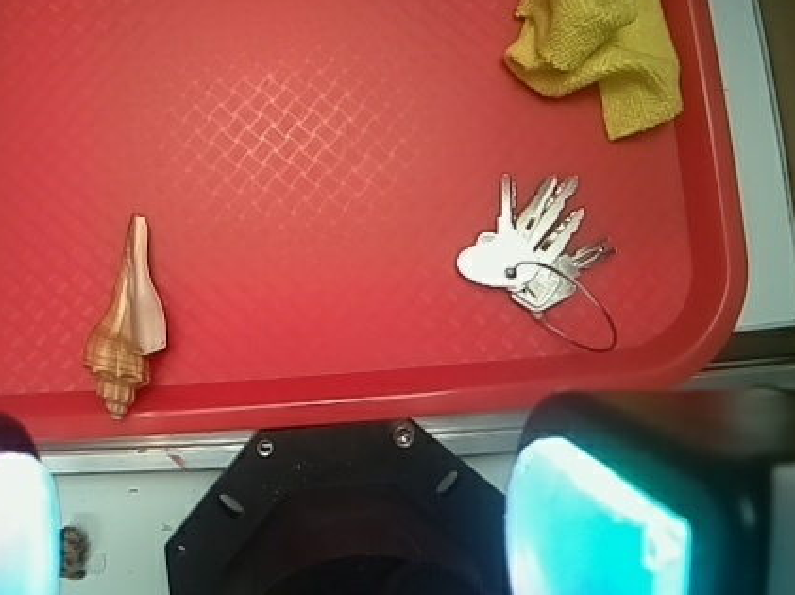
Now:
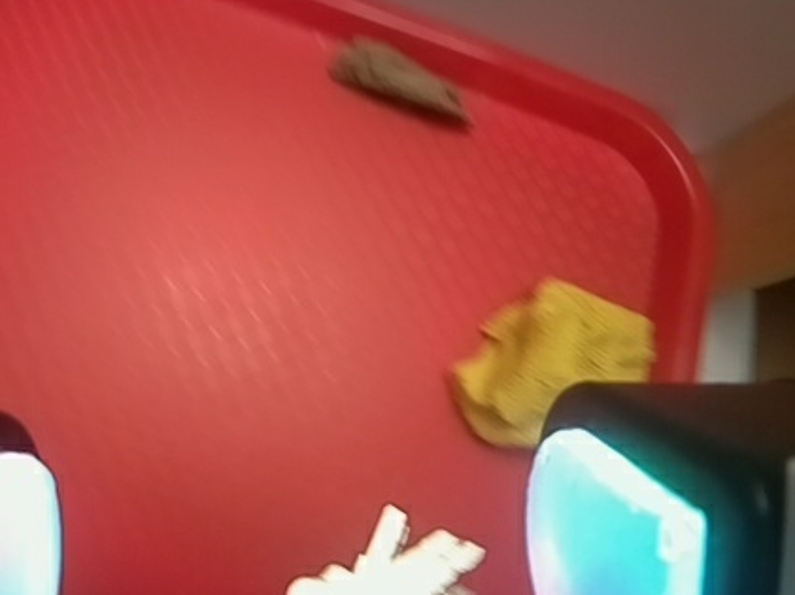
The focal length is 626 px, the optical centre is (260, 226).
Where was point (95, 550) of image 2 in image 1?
[296, 287]
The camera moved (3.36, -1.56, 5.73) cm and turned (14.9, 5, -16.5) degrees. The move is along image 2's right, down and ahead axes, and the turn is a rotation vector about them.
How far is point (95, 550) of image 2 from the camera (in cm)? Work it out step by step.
In image 1: (296, 287)
Lens distortion: too large to triangulate
Depth: about 22.8 cm
